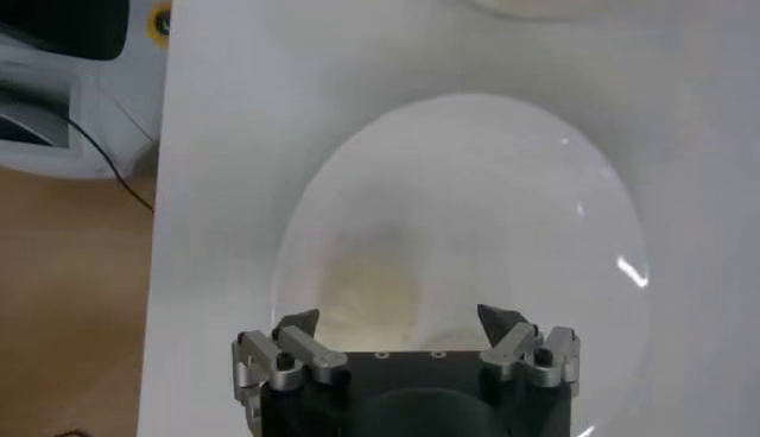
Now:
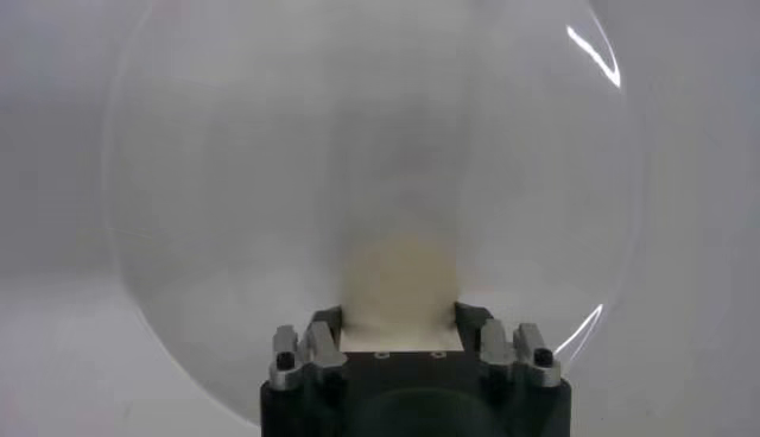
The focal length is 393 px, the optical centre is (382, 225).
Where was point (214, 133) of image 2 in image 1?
[344, 251]
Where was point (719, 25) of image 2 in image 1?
[718, 191]
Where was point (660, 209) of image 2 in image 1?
[661, 329]
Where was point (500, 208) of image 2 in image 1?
[537, 319]
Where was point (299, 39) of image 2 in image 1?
[409, 189]
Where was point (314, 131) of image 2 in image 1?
[410, 253]
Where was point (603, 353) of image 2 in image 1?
out of view
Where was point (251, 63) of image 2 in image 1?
[375, 204]
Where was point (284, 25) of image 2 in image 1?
[401, 180]
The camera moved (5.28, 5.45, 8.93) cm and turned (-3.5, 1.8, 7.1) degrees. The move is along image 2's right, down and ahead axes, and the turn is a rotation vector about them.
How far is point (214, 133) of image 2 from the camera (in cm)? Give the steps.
In image 1: (344, 251)
Lens distortion: small
Corrected for the turn = (344, 251) rotated by (3.5, -1.8, -7.1) degrees = (334, 232)
Parallax in x = 334 − 214 = 120 px
Pixels from centre = 334 − 382 = -48 px
Depth = (focal length × move right − pixels from centre × move ahead) ÷ parallax = (393 × 5.28 − (-48) × 8.93) ÷ 120 = (2075.04 − (-428.64)) ÷ 120 = 2503.68 ÷ 120 = 20.9 cm
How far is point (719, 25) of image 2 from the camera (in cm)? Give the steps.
In image 1: (718, 191)
Lens distortion: small
Corrected for the turn = (718, 191) rotated by (3.5, -1.8, -7.1) degrees = (692, 128)
Parallax in y = 128 − 25 = 103 px
Pixels from centre = 128 − 225 = -97 px
Depth = (focal length × move down − pixels from centre × move ahead) ÷ parallax = (393 × 5.45 − (-97) × 8.93) ÷ 103 = (2141.85 − (-866.21)) ÷ 103 = 3008.06 ÷ 103 = 29.2 cm
